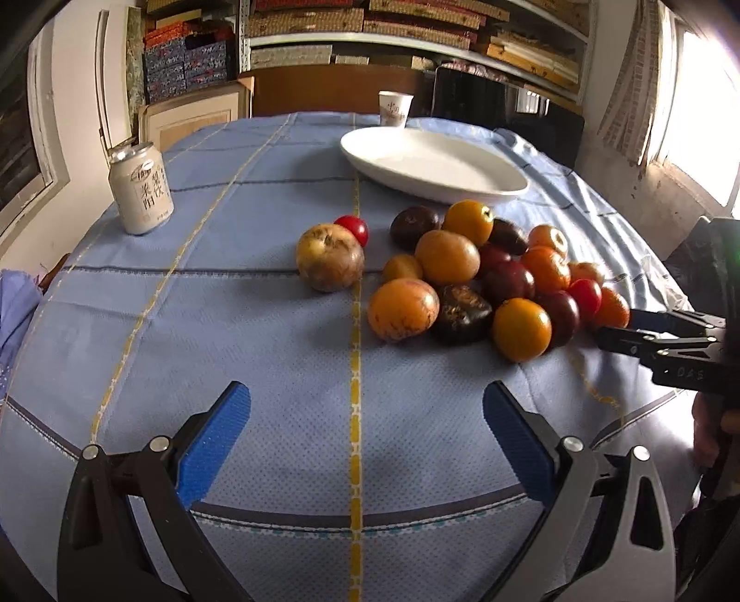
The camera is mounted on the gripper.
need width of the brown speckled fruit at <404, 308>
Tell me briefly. Looks like 1.6 in.
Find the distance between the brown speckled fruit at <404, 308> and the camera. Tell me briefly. Depth: 5.8 in.
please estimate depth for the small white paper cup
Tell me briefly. About 18.7 in from the camera.
